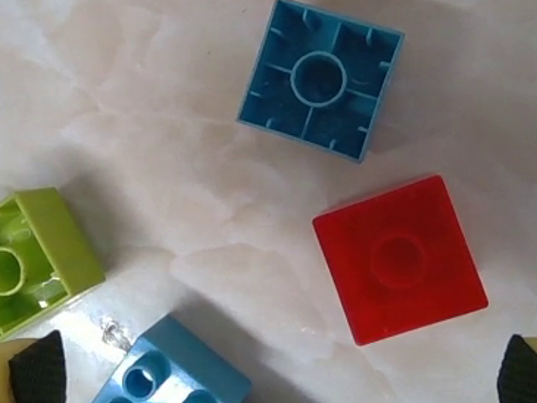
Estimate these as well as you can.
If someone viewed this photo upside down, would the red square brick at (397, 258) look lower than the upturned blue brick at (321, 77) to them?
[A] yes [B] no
[B] no
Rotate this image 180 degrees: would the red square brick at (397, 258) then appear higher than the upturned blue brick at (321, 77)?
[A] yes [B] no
[A] yes
